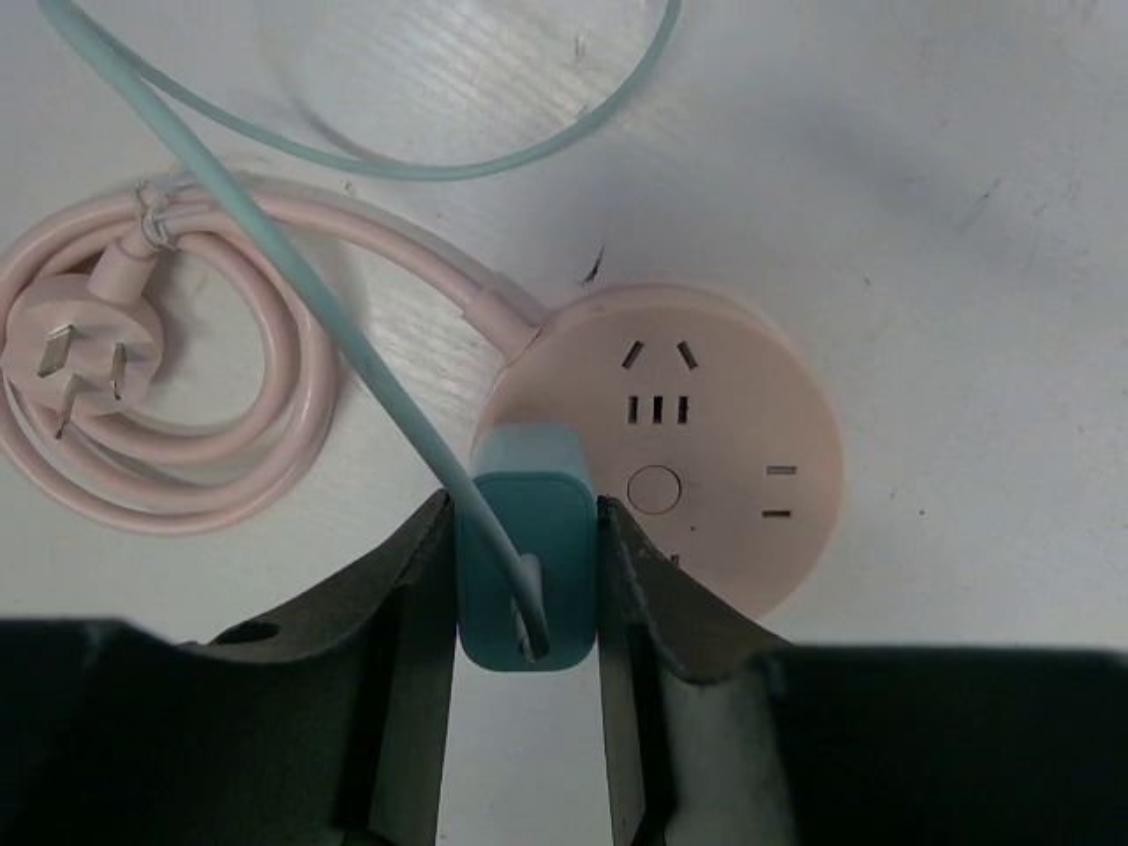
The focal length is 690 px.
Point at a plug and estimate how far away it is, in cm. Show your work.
Location: (83, 348)
Edges: (59, 275), (124, 411)
Size in the image = √((124 − 59)² + (411 − 275)²) = 151 px
Real size ≈ 4.0 cm
Distance = focal length × real size ÷ size in the image = 690 × 4.0 ÷ 151 = 18.3 cm
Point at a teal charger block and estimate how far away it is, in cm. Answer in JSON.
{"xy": [531, 467], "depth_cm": 13.2}
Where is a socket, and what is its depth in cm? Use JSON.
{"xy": [707, 427], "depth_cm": 18.0}
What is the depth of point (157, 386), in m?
0.206
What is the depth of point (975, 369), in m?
0.204
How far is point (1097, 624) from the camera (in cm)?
23.5
